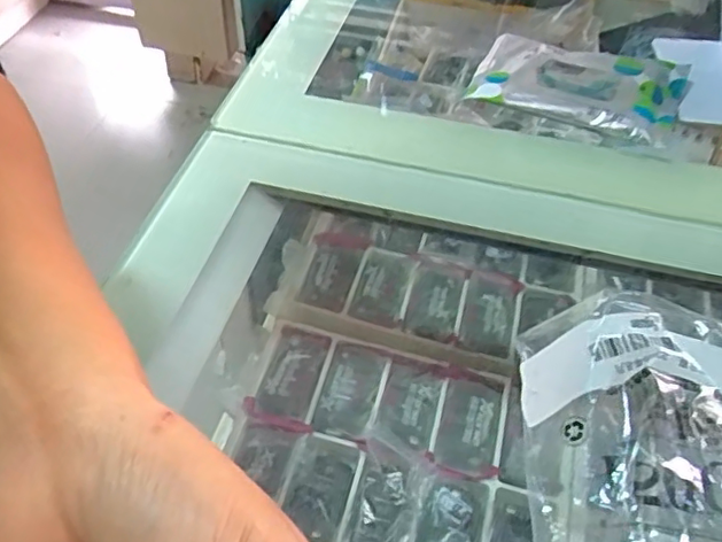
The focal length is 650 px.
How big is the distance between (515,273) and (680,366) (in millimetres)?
315

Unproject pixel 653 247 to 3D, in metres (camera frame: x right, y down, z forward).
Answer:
(0.165, -0.013, 0.379)

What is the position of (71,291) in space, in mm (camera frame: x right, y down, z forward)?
(-81, 6, 179)

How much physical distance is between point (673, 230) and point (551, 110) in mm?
126

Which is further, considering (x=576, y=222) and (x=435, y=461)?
(x=435, y=461)

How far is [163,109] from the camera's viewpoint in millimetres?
1979

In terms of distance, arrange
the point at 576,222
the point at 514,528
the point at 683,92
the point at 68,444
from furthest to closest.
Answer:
the point at 683,92 > the point at 514,528 > the point at 576,222 > the point at 68,444

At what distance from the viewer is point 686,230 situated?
389 millimetres

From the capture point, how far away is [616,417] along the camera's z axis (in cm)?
27.4

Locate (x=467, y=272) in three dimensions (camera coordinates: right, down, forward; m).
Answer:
(0.092, 0.001, 0.572)

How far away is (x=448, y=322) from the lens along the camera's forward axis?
21.18 inches

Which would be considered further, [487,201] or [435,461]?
[435,461]

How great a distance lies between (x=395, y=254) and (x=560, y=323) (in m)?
0.285

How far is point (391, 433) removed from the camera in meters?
0.473

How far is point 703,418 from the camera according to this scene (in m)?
0.263

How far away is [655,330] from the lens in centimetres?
28.2

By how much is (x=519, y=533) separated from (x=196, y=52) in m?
1.690

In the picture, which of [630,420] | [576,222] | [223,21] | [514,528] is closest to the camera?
[630,420]

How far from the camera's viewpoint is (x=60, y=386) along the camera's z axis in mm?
149

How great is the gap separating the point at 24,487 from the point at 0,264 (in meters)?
0.069

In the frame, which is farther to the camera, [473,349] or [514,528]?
[473,349]

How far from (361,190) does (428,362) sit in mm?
170

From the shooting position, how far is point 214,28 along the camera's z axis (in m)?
1.743
